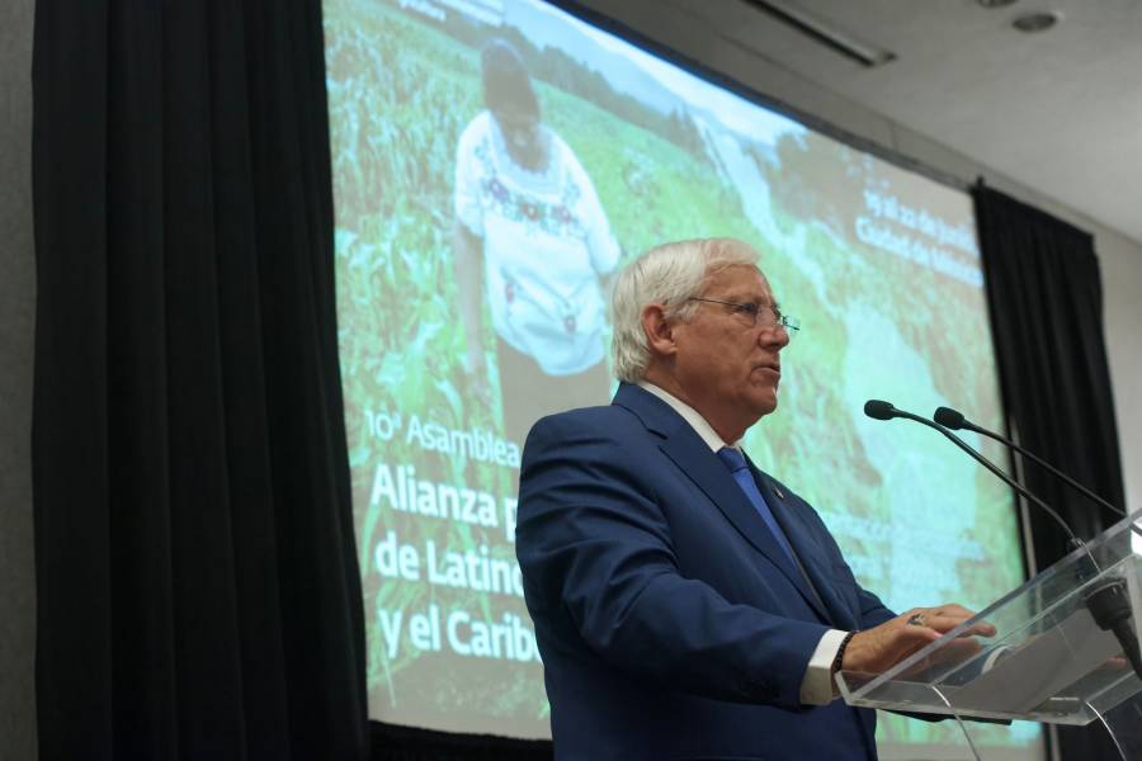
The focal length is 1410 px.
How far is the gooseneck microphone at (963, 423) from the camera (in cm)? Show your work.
Edges: (933, 413), (1125, 512)
Physical size across the view ≈ 32.0 cm
Apparent size = √((1125 − 933)² + (512 − 413)²) = 216 px
Depth = focal length × physical size / apparent size = 1410 × 32.0 / 216 = 208.9 cm
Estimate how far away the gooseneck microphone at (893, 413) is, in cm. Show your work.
Edges: (865, 403), (1084, 542)
Physical size across the view ≈ 39.3 cm
Apparent size = √((1084 − 865)² + (542 − 403)²) = 259 px
Depth = focal length × physical size / apparent size = 1410 × 39.3 / 259 = 213.9 cm
